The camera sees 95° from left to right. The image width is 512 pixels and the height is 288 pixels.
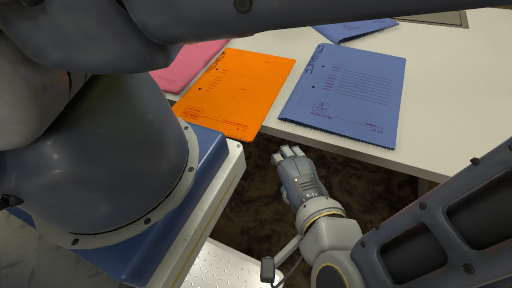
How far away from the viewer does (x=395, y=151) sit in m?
0.423

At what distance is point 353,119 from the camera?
46.9 centimetres

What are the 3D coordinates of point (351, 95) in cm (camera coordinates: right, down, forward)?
(20.8, -10.6, 51.4)

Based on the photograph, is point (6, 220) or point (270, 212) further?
point (270, 212)

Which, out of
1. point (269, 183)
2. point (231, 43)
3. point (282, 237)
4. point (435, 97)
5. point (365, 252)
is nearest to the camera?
point (365, 252)

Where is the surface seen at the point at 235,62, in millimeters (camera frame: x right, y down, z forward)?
(-55, -218, 632)

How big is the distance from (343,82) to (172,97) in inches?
15.88

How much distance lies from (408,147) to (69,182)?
481mm

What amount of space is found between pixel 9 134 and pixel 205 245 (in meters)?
0.877

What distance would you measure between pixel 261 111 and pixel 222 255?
0.617m

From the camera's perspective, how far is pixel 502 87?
1.661ft

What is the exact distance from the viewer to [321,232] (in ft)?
0.851

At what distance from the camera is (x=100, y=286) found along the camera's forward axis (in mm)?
208

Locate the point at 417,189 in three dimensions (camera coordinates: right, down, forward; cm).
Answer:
(80.0, 22.5, 116.9)

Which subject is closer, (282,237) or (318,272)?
(318,272)

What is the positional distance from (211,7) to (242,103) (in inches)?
18.03

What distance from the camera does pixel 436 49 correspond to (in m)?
0.613

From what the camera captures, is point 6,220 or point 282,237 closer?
point 6,220

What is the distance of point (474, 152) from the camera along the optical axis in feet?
1.344

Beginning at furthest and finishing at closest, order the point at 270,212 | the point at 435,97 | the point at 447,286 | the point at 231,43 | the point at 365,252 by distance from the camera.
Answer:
the point at 270,212
the point at 231,43
the point at 435,97
the point at 365,252
the point at 447,286

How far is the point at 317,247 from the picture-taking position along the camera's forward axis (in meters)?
0.259

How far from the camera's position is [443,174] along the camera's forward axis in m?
0.388

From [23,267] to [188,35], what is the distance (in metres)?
0.286
